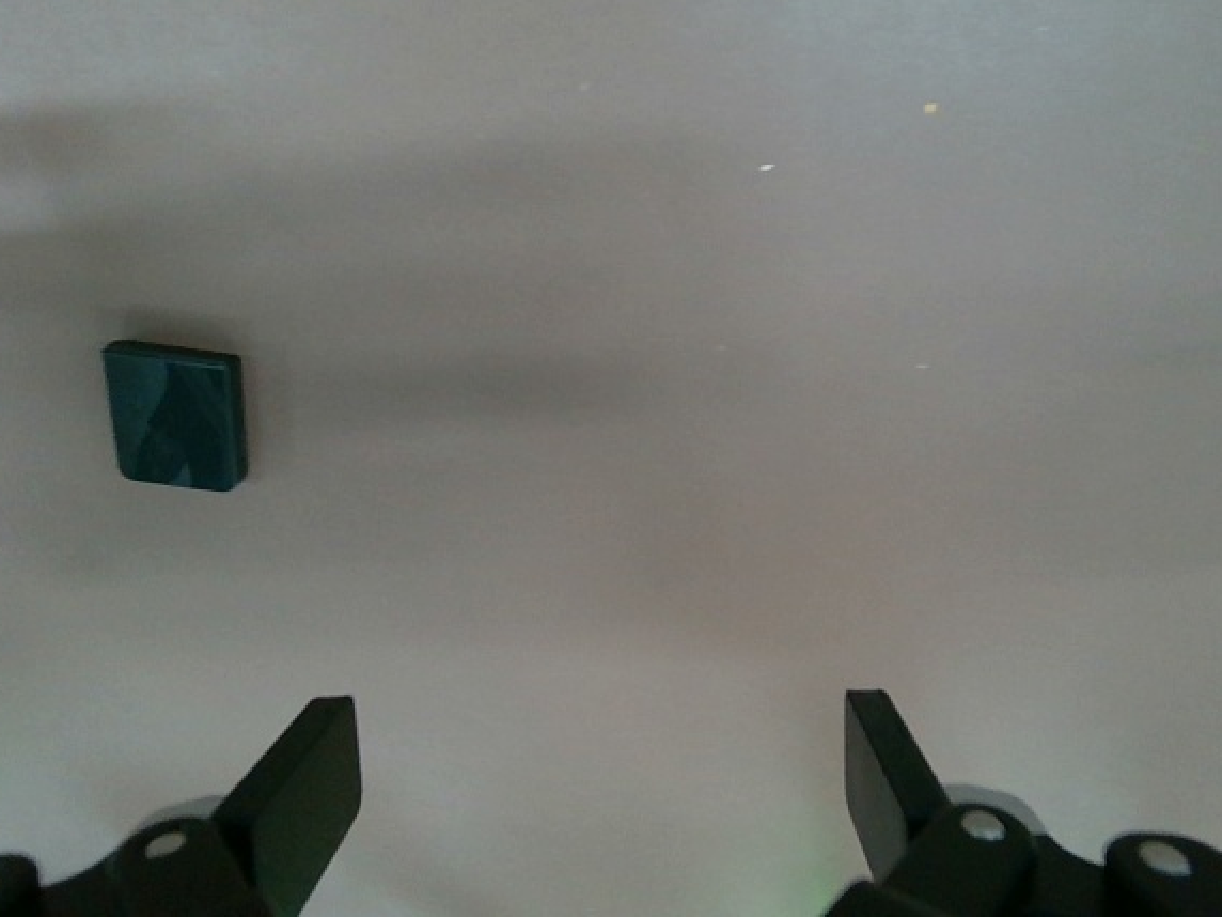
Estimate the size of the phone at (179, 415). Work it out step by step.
Physical size ≈ 7.6 cm
Edges: (110, 415), (244, 415)
Size in the image = 244 − 110 = 134 px
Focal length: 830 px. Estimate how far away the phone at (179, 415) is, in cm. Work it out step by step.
Depth = focal length × physical size / size in the image = 830 × 7.6 / 134 = 47.1 cm
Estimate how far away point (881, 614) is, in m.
0.51
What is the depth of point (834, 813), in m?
0.58
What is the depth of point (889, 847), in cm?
12.2
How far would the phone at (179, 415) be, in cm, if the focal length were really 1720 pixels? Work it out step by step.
Depth = focal length × physical size / size in the image = 1720 × 7.6 / 134 = 97.6 cm
